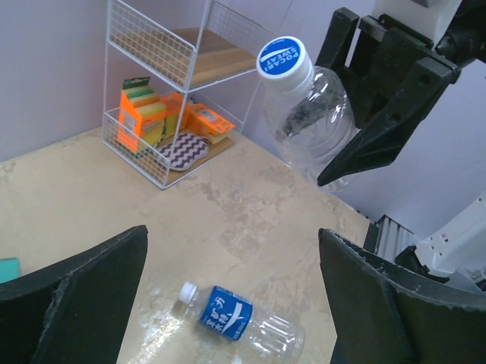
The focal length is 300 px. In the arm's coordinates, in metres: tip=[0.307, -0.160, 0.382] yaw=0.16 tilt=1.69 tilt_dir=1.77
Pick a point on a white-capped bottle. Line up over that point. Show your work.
White-capped bottle: at (220, 310)
Going straight down, the gripper lands: below the picture
Error right in the picture ≈ 0.073 m
Error up in the picture ≈ 0.117 m
Picture right, in the arm's axes = (cos(yaw), sin(yaw)) = (cos(0.16), sin(0.16)) = (0.987, 0.159)
Picture up, in the arm's axes = (-sin(yaw), cos(yaw)) = (-0.159, 0.987)
Move = error right * picture right + error up * picture up = 0.073 * (0.987, 0.159) + 0.117 * (-0.159, 0.987) = (0.053, 0.127) m
Goal = tip + move = (0.307, -0.160) + (0.053, 0.127) = (0.360, -0.033) m
Distance to move = sqrt(0.053^2 + 0.127^2) = 0.138 m
Already lined up (within 0.02 m)? 0.138 >= 0.02, so no
